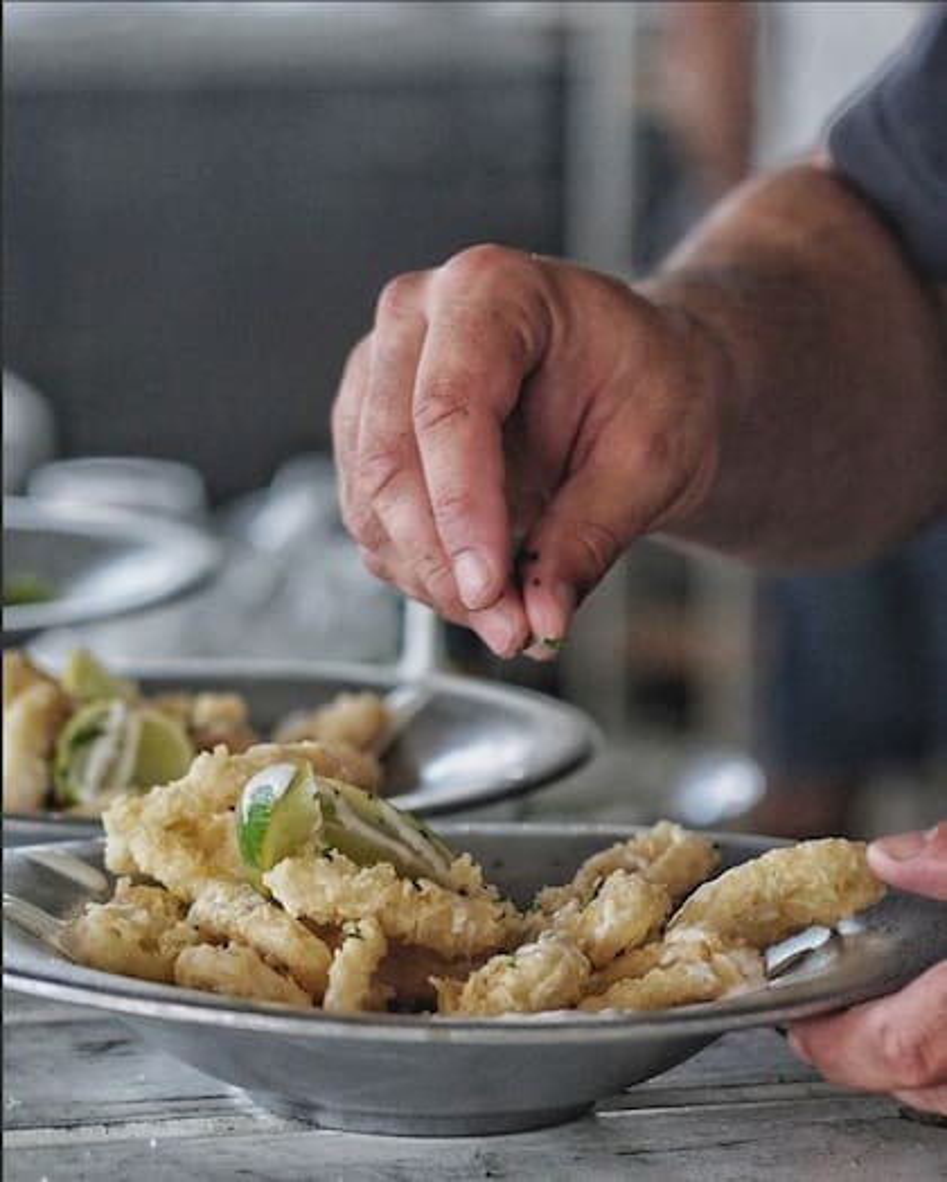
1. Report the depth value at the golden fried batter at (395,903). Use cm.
98.1 cm
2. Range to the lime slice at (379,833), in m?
1.022 m
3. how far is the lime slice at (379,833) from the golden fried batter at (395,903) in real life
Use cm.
4.5 cm
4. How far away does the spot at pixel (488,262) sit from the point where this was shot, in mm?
1167 mm
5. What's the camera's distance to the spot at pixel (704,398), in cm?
130.9 cm
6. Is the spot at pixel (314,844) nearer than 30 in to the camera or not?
no
